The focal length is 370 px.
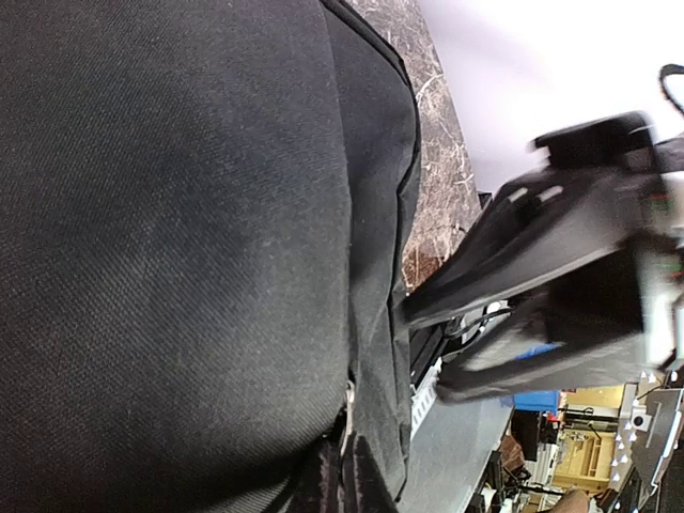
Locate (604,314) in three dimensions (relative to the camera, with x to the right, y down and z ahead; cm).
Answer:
(10.1, 2.1, 10.9)

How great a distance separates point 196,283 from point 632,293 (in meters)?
0.14

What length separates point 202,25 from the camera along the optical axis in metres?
0.09

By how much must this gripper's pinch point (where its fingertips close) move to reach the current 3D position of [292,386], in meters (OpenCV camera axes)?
(-0.013, -0.020, 0.000)

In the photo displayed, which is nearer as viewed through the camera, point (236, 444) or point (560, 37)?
point (236, 444)

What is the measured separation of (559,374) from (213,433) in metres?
0.10

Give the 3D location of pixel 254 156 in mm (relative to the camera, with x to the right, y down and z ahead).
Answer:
(-22, -29, 100)

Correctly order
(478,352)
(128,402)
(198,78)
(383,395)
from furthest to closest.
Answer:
1. (383,395)
2. (478,352)
3. (198,78)
4. (128,402)

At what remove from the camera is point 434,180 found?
44.4 centimetres

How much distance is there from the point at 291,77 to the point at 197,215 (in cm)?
6.0

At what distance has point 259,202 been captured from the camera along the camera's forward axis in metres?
0.10

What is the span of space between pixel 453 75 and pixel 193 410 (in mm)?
637

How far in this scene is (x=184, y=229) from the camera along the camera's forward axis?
0.270 feet

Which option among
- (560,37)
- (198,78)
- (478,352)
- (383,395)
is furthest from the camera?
(560,37)

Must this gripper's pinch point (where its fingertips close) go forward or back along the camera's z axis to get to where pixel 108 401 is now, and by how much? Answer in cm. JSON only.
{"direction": "back", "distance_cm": 2.9}

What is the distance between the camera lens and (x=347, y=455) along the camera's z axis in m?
0.08

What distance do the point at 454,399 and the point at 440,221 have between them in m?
0.37

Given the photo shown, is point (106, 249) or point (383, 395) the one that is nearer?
point (106, 249)

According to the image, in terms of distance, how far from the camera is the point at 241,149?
9.6 centimetres

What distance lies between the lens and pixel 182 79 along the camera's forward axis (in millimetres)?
83

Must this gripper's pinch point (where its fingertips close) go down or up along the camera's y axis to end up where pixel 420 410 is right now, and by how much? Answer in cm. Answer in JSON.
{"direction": "down", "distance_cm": 13.0}

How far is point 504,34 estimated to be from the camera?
0.47 m

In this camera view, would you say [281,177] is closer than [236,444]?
No

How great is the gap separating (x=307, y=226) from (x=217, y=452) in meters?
0.07

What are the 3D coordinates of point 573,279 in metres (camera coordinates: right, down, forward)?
(0.100, 0.009, 0.129)

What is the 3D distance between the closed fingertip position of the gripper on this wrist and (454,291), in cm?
5.5

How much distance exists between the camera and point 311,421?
3.68 inches
